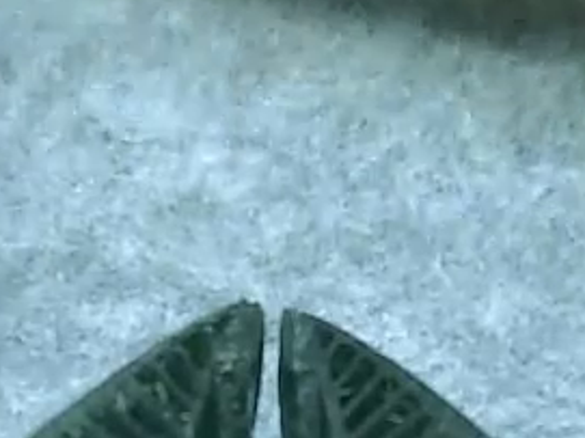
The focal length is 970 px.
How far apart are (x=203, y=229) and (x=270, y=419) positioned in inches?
1.10

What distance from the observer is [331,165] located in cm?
13.9

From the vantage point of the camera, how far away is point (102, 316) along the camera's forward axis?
0.140 meters

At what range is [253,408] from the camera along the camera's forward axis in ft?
0.384

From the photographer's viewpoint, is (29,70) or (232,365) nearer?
(232,365)

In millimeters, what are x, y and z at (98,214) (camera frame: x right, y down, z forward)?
(-28, -1, 141)

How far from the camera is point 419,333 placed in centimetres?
13.6

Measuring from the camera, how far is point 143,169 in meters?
0.141

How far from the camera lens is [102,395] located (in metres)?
0.108

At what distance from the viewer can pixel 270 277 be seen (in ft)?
0.454

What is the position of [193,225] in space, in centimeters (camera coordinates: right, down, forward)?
(-1.4, 0.1, 14.0)

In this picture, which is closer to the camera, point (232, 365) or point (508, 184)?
point (232, 365)

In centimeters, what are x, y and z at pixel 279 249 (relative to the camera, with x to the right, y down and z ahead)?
(-0.2, 0.4, 13.9)

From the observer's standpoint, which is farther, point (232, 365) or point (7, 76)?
point (7, 76)

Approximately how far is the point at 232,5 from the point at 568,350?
69mm

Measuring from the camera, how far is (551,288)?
13.5 centimetres

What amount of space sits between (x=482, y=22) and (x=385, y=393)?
0.058 m

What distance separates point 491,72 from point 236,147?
3.8cm

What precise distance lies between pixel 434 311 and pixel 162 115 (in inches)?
1.89

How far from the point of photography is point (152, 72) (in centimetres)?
14.2

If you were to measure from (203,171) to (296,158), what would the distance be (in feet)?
0.044
